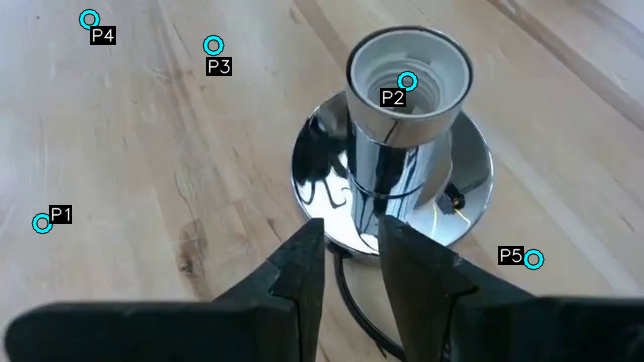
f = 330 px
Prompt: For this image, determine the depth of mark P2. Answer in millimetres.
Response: 115

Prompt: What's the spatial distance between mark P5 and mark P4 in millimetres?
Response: 345

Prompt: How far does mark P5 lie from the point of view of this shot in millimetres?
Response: 150

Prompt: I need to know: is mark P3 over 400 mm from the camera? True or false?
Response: false

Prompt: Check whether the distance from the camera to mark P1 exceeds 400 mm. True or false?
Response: false

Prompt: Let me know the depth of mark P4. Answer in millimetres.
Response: 258

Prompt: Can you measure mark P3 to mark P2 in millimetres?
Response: 168

